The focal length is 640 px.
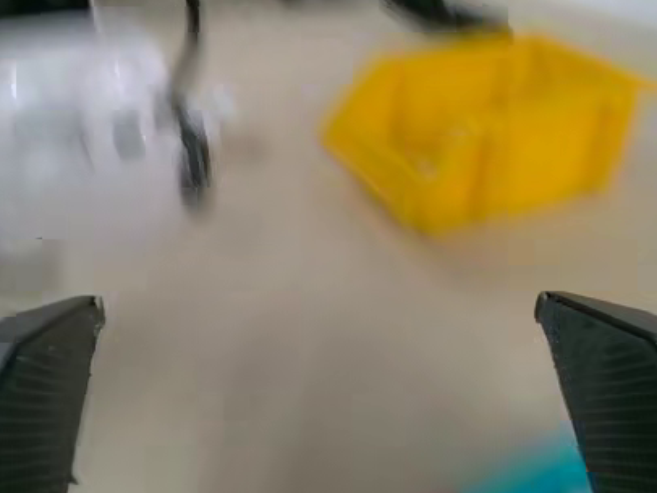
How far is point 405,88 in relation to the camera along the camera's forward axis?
0.468 m

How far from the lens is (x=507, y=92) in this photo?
1.688 ft

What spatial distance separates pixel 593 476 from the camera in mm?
89

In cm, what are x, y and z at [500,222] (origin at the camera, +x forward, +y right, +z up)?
(41.3, 10.9, 1.5)

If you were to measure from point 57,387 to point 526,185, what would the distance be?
376 mm

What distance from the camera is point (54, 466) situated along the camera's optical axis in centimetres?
7.7

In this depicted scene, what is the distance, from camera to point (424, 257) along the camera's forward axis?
0.379 m

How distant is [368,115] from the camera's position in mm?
462

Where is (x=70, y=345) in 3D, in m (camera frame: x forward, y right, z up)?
(0.085, -0.036, -0.014)

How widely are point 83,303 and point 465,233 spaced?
0.331m

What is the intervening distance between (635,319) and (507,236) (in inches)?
12.72

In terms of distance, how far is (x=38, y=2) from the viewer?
0.741 ft

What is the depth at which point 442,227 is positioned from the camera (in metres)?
0.403

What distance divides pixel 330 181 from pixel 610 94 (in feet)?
0.608

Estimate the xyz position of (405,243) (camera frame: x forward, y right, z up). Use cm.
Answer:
(39.2, 4.6, 0.2)

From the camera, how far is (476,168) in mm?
389
